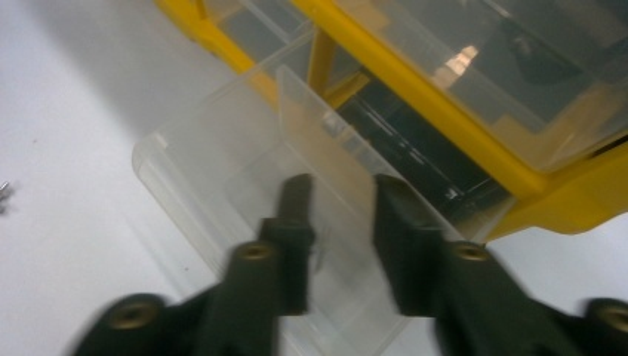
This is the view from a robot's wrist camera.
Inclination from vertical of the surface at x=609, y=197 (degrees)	0
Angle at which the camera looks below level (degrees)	66
